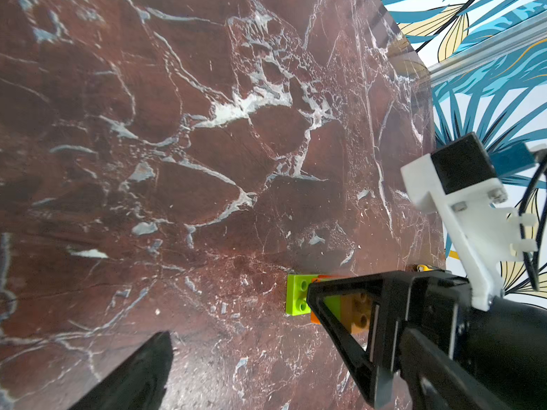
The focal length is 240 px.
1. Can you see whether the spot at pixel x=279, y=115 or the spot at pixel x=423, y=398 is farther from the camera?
The spot at pixel x=279, y=115
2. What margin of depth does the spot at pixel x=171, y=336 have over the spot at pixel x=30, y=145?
About 3.0 centimetres
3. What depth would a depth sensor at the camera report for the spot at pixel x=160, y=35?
About 16.3 centimetres
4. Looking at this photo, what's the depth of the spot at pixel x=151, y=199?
About 15.0 centimetres
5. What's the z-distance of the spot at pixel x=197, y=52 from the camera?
About 18.0 centimetres
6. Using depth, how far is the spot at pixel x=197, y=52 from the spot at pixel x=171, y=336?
About 18.5 centimetres
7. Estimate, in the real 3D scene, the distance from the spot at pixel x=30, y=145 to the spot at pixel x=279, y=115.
About 17.2 centimetres
